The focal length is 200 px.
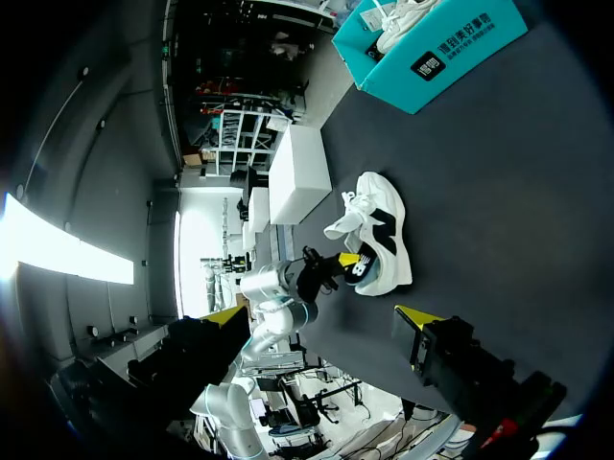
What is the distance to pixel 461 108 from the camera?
0.831ft

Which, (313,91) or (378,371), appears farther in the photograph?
(313,91)

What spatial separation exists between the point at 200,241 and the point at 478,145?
5098 mm

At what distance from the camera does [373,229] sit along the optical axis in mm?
400

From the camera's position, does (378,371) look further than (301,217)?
No

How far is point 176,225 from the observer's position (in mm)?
4019

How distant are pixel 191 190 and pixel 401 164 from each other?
17.731 ft

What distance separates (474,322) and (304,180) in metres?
0.622

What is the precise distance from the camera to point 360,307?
57.1cm

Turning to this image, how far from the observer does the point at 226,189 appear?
4.625 m

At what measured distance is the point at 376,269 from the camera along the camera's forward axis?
40.1 centimetres

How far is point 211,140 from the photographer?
3.217m

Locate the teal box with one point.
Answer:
(432,49)

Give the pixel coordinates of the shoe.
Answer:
[379,241]

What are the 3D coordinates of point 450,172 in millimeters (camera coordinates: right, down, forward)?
(240, -119, 306)

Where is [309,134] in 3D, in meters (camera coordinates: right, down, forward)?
(-0.048, -0.407, 0.739)

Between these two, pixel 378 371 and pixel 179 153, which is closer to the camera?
pixel 378 371

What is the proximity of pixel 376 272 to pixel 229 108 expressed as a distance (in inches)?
140.65

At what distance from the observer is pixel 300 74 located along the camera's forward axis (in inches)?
123.41
